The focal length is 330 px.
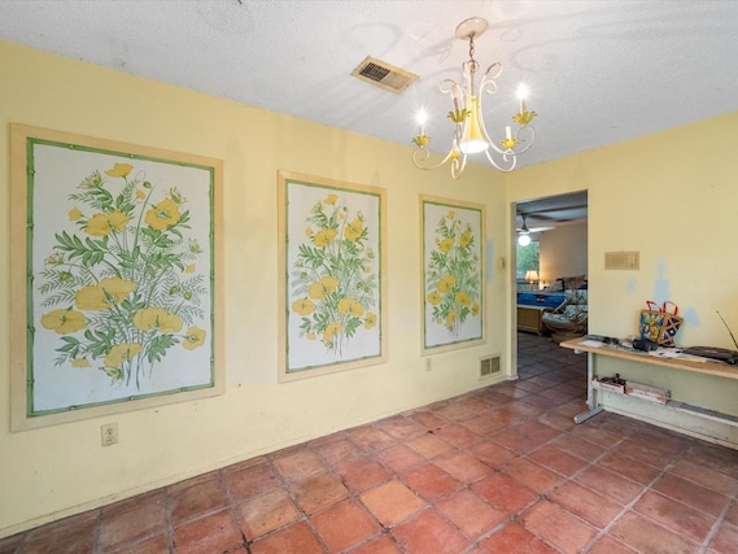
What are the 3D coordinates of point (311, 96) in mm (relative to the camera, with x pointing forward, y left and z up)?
(2225, 389, 1222)

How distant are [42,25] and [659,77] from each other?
3.37 metres

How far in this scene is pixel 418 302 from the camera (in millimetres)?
3179

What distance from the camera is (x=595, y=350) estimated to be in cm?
284

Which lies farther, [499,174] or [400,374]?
[499,174]

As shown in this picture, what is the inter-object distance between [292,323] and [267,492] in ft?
3.53

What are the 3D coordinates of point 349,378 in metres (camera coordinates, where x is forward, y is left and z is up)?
(2.77, 0.17, -0.85)

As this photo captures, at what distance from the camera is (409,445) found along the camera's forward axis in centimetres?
250

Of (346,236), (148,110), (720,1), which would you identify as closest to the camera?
(720,1)

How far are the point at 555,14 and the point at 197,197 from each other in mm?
2179

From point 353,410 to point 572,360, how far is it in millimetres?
3666

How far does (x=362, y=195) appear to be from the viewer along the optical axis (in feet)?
9.25

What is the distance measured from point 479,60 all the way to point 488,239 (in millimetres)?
2205

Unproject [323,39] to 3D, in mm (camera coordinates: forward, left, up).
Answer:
(1670, 233, 1207)

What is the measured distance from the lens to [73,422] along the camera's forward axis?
5.90ft

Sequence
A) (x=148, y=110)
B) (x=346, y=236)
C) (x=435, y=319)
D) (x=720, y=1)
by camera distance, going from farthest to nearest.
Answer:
(x=435, y=319) > (x=346, y=236) > (x=148, y=110) > (x=720, y=1)

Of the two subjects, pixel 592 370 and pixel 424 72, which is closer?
pixel 424 72

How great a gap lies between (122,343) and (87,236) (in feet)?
2.09

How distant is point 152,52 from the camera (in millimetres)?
1752

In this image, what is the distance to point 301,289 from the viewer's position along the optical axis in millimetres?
2522

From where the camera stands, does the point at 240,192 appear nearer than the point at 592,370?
Yes

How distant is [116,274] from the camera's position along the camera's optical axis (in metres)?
1.90

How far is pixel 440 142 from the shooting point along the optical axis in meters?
3.03
